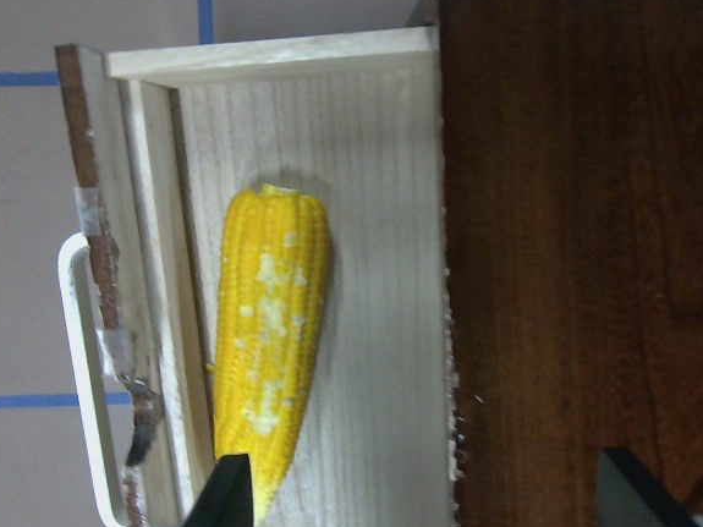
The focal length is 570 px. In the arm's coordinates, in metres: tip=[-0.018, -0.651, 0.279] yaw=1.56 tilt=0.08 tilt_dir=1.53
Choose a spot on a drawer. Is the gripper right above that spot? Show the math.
Drawer: at (325, 116)
Spot straight below the gripper: (377, 328)
Gap right in the image ≈ -0.026 m
Gap up in the image ≈ 0.117 m
Image right, in the arm's axes = (cos(yaw), sin(yaw)) = (cos(1.56), sin(1.56)) = (0.011, 1.000)
Image up, in the arm's axes = (-sin(yaw), cos(yaw)) = (-1.000, 0.011)
Move = gap right · image right + gap up · image up = -0.026 · (0.011, 1.000) + 0.117 · (-1.000, 0.011) = (-0.117, -0.025) m
Target = tip + move = (-0.018, -0.651) + (-0.117, -0.025) = (-0.135, -0.676) m
Length of the move = √((-0.117)² + (-0.025)²) = 0.120 m
Lined up (within 0.02 m)? 0.120 ≥ 0.02, so no
